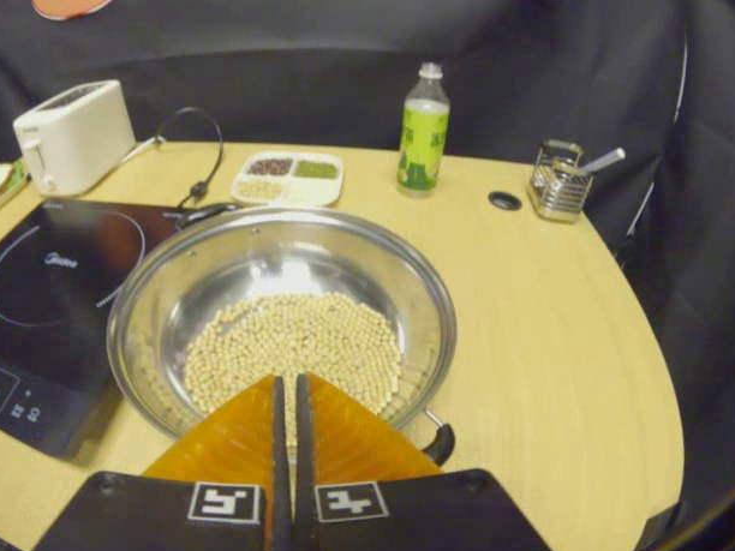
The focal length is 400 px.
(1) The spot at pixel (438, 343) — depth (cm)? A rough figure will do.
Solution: 31 cm
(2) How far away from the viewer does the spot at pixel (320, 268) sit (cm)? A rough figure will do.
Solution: 38 cm
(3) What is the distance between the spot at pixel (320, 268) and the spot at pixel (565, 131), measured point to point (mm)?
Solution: 704 mm
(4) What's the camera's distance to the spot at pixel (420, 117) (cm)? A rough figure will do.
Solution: 47 cm
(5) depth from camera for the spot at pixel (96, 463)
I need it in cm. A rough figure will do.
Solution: 22 cm
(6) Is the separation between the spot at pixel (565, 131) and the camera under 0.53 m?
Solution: nope
